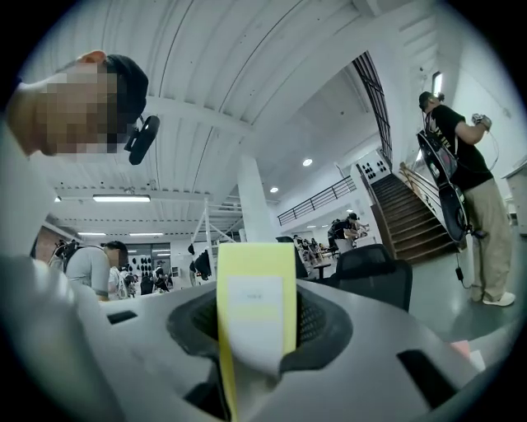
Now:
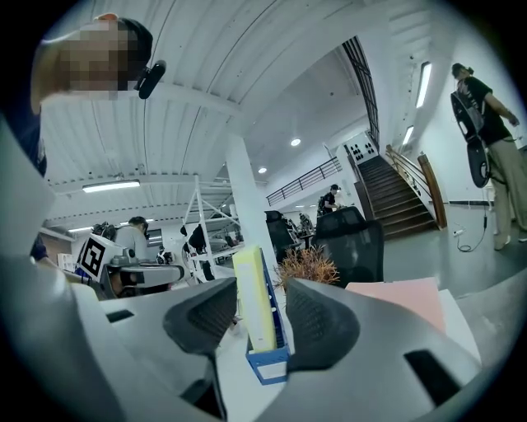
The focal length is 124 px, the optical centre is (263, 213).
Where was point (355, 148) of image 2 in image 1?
[367, 167]
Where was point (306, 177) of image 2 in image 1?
[318, 197]
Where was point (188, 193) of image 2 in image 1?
[198, 212]
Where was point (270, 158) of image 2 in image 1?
[282, 178]
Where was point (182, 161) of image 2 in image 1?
[194, 180]
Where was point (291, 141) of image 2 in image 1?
[303, 161]
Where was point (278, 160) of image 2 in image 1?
[290, 179]
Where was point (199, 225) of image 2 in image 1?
[206, 250]
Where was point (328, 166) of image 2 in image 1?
[340, 185]
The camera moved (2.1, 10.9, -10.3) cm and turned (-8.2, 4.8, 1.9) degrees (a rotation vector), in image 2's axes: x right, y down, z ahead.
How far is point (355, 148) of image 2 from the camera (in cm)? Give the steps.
Same point in image 1: (367, 167)
Lens distortion: too large to triangulate
Depth by eye ≈ 579.1 cm
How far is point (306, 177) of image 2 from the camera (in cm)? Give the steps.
Same point in image 1: (318, 197)
Lens distortion: small
With the camera's turn undone = (318, 197) rotated by (8.2, -4.8, -1.9) degrees = (307, 178)
Disparity in x = 307 - 306 = 1 px, too small to triangulate
Depth by eye ≈ 667.2 cm
